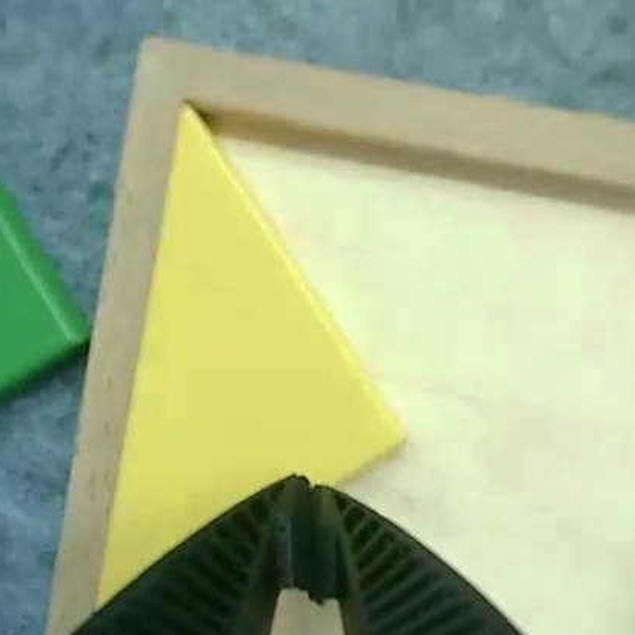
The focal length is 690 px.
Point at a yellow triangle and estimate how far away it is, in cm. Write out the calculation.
Pixel: (254, 392)
Opposite edges: (140, 354), (378, 395)
Span in pixels = √((378 − 140)² + (395 − 354)²) = 242 px
Actual span ≈ 4.2 cm
Depth = focal length × actual span / span in pixels = 690 × 4.2 / 242 = 12.0 cm
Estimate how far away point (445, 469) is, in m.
0.124
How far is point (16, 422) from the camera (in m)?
0.133
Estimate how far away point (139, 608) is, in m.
0.090
